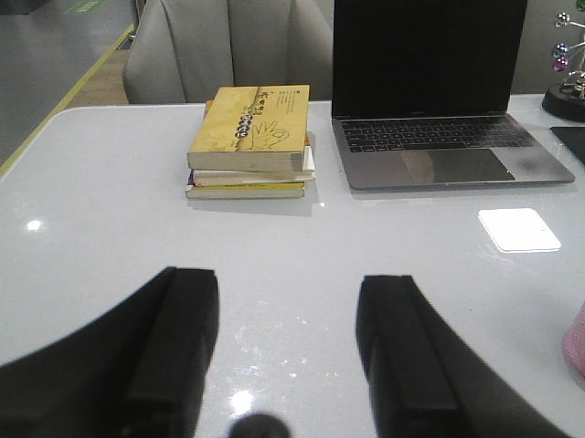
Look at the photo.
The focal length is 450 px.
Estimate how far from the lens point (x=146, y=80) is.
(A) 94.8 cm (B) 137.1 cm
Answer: A
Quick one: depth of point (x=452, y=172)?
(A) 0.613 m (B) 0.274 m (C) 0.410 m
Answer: A
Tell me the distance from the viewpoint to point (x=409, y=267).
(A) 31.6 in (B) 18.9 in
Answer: B
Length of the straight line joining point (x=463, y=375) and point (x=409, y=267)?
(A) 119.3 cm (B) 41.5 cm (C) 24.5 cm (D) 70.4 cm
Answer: B
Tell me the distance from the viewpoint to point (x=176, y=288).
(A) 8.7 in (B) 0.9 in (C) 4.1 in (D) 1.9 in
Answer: C
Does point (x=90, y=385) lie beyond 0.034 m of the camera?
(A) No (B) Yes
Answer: B
